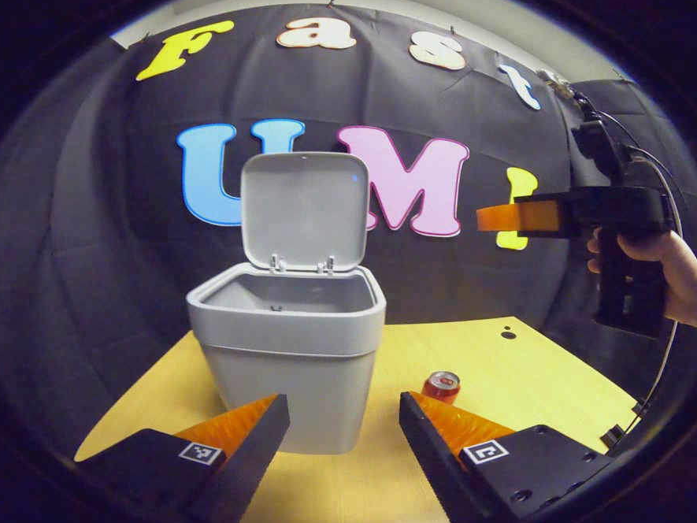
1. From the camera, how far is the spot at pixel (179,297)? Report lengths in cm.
65.5
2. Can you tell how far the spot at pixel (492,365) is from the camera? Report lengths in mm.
534
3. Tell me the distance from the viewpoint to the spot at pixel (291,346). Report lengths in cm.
21.7
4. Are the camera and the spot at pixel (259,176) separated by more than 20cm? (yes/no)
yes
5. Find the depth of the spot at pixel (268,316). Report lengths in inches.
8.2
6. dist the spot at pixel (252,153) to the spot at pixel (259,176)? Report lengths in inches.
10.3
